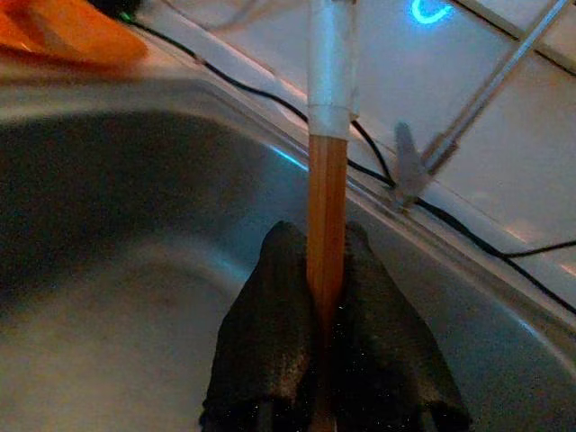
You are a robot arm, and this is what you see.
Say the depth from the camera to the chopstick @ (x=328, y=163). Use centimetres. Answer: 7.1 cm.
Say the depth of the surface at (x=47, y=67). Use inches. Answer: 9.9 in.
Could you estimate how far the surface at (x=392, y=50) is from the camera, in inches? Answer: 15.5 in.
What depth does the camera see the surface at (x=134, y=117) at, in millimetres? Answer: 282 mm.
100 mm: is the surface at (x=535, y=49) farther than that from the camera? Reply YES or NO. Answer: YES.
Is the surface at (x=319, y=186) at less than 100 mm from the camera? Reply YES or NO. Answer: YES.
